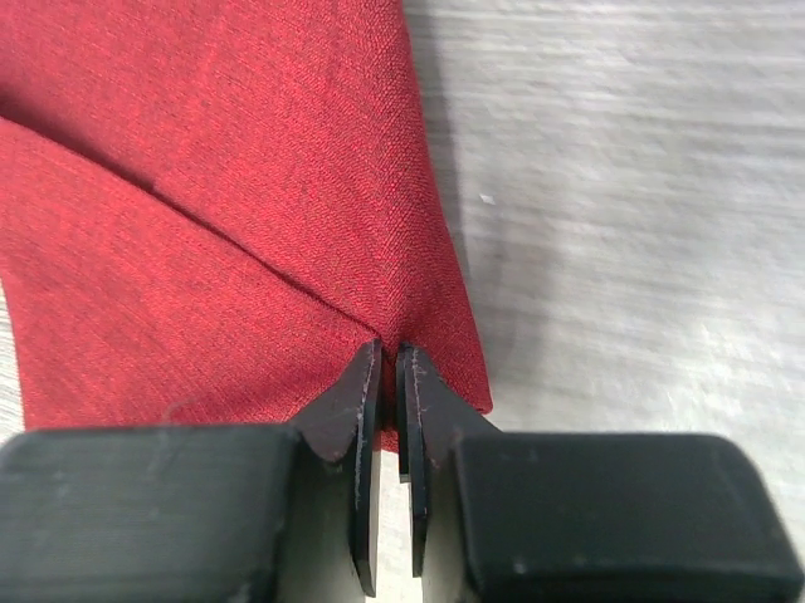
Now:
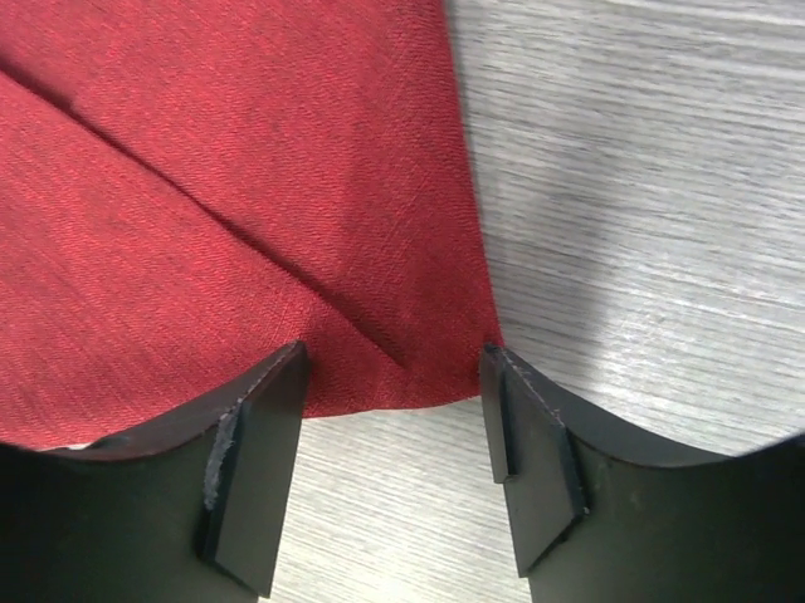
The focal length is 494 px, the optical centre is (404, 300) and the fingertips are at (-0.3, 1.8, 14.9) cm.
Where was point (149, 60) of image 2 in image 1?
[210, 151]
